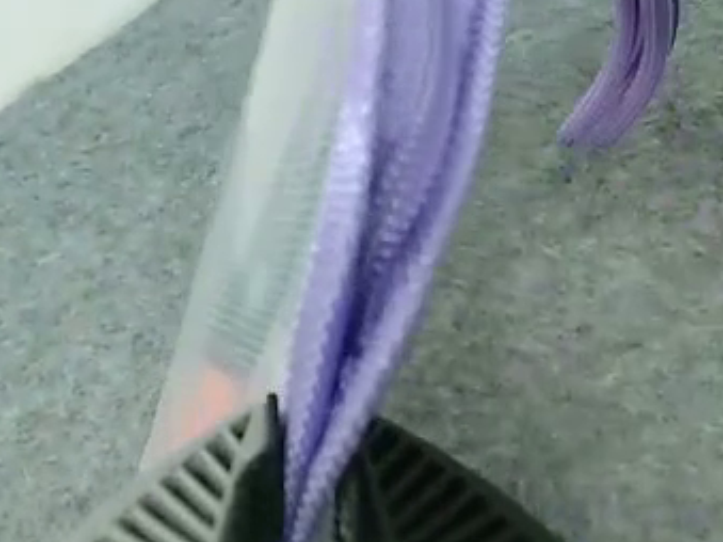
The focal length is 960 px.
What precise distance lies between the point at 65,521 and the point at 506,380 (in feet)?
0.476

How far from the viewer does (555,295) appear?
320 millimetres

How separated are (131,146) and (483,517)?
34.0 centimetres

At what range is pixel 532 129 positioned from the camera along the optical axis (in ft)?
1.220

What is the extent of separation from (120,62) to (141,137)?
6.0 cm

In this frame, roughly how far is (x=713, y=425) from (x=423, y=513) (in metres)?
0.198

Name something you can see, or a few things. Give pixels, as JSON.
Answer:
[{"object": "zip", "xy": [410, 118]}]

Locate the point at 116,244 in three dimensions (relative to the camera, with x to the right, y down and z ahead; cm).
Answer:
(-9.6, -1.0, 37.9)

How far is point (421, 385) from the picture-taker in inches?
12.13

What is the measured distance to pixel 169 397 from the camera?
1.069 feet

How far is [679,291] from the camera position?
0.311 metres

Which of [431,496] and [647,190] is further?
[647,190]

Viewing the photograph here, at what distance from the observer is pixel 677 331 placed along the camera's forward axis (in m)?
0.302

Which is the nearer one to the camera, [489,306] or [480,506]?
[480,506]

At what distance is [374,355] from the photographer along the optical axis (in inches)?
4.64

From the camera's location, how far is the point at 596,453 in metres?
0.281

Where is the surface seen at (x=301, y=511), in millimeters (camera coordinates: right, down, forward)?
(-8, 30, 122)

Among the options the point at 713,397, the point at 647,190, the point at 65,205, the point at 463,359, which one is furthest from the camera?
the point at 65,205
